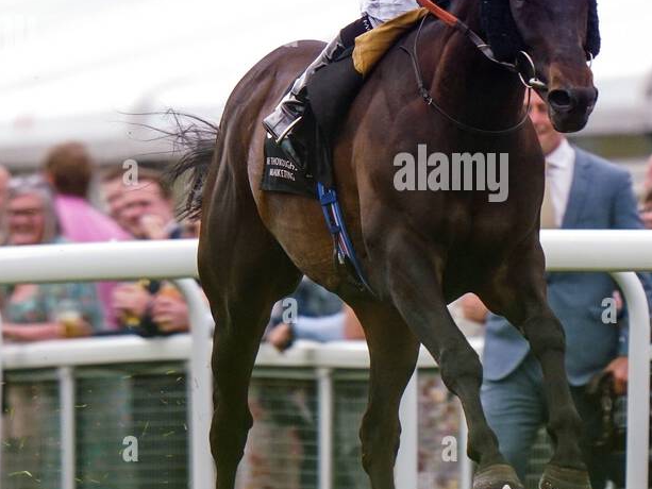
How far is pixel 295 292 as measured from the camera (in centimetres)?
1510

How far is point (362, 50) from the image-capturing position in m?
12.0

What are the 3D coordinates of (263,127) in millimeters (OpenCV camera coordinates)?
(-184, -345, 12853)

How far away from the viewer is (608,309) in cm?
1351

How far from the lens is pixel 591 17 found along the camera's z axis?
10640mm

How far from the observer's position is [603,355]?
1350cm

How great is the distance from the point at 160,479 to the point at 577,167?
67.7 inches

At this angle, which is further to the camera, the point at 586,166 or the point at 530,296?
the point at 586,166

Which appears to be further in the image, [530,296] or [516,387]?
[516,387]

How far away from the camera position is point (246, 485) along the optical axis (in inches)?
561

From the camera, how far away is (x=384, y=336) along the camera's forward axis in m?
12.6

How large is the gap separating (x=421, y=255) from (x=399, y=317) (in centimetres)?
143

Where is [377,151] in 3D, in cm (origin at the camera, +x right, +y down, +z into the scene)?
(13, -24, 1149)

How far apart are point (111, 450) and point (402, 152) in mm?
3019

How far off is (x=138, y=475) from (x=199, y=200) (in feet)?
3.23

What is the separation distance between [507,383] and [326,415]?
28.5 inches

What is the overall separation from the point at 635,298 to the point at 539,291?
38.6 inches

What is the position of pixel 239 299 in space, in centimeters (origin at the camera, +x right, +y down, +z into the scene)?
(-26, 16, 1302)

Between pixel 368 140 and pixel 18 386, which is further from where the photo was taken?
pixel 18 386

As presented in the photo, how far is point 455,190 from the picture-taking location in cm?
1116

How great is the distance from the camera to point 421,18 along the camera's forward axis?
11.8 meters
